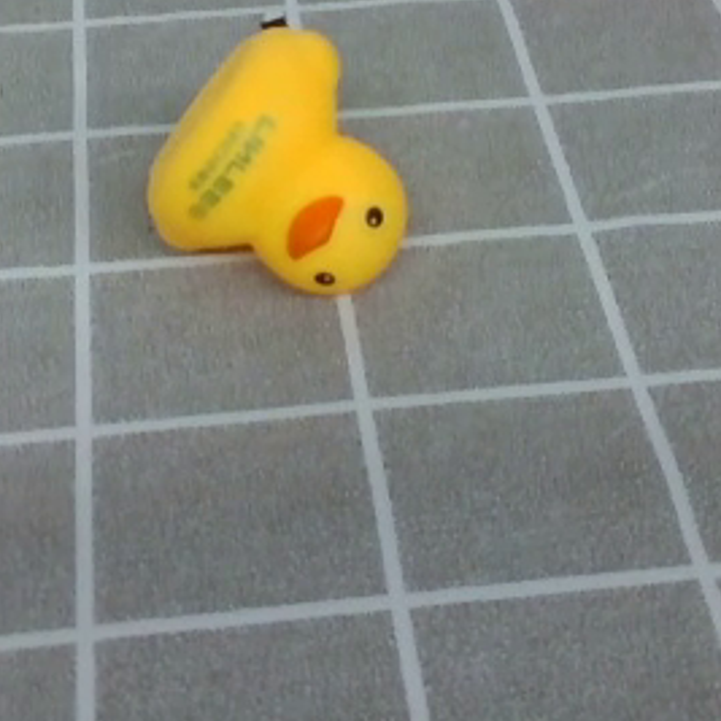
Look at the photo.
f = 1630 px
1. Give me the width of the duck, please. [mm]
Around 43 mm
